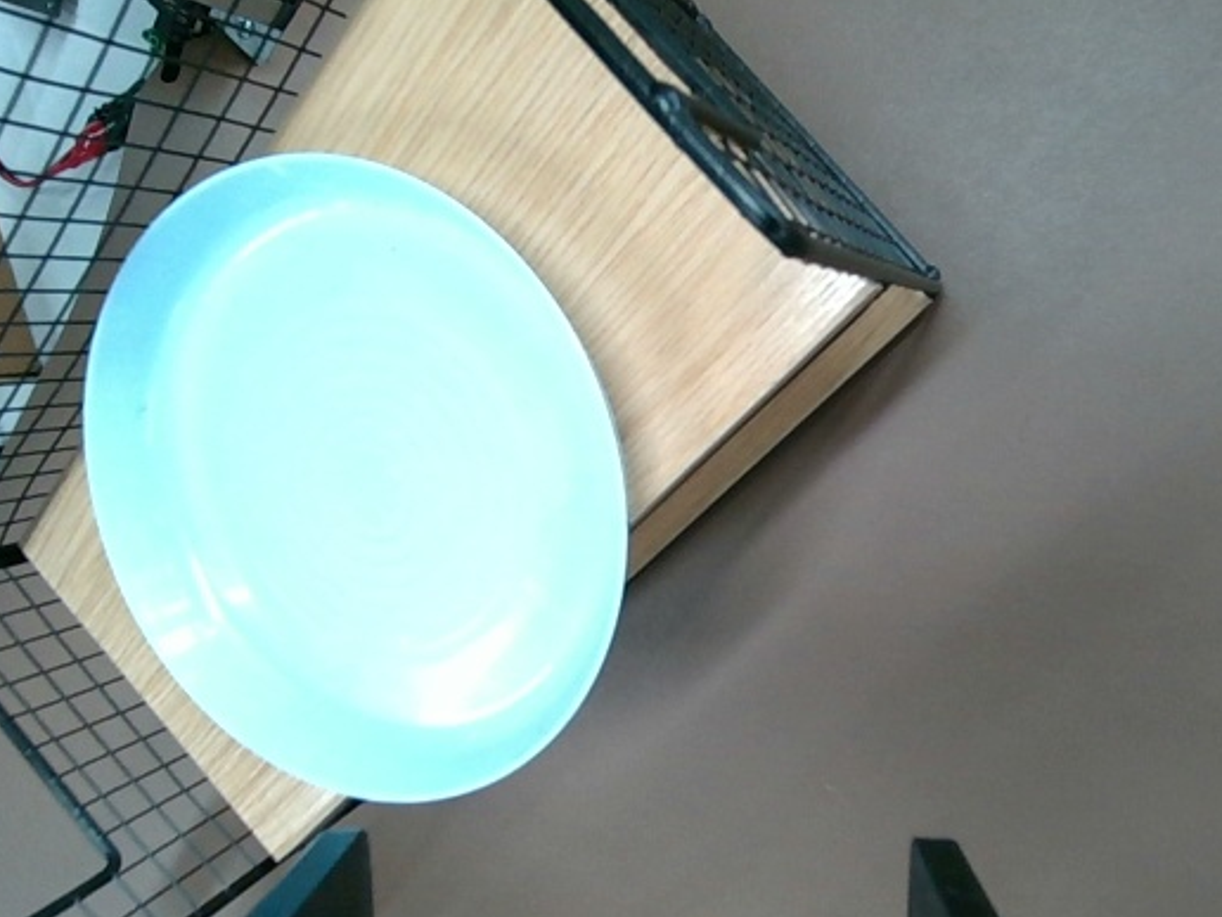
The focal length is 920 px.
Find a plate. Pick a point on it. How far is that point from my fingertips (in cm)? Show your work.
Where the fingertips would meet: at (649, 858), depth ~ 16.4 cm
Plate: at (358, 479), depth ~ 27.9 cm
Ahead = object depth - fingertip depth = 27.9 - 16.4 = 11.5 cm
Right of the fingertips ~ -9.6 cm
Down from the fingertips ~ -7.4 cm
Distance = sqrt(ahead**2 + right**2 + down**2) = sqrt(11.5**2 + (-9.6)**2 + (-7.4)**2) = 16.7 cm
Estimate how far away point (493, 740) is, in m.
0.27
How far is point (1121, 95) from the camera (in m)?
0.33
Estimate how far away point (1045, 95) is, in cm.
33.9
